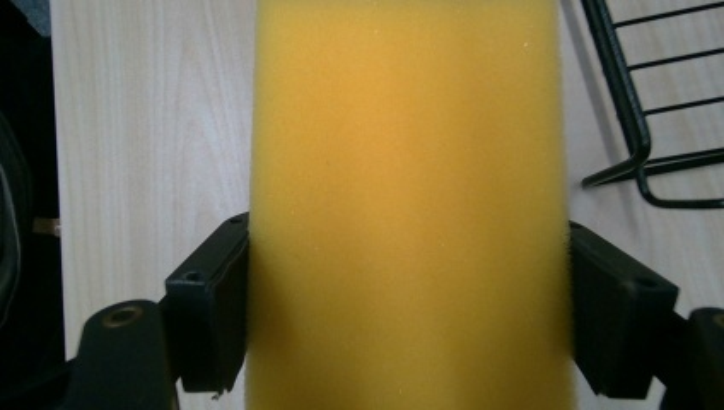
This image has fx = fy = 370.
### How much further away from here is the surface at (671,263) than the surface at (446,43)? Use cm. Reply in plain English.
8.2 centimetres more distance.

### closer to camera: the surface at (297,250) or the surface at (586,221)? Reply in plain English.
The nearer one is the surface at (297,250).

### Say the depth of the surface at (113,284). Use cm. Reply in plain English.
Around 16.7 centimetres.

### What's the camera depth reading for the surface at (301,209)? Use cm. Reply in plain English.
Looks like 7.6 centimetres.

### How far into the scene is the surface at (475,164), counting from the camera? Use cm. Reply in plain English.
It's roughly 7.3 centimetres from the lens.

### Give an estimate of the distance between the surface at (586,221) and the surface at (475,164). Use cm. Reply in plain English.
Straight line: 11.6 centimetres.

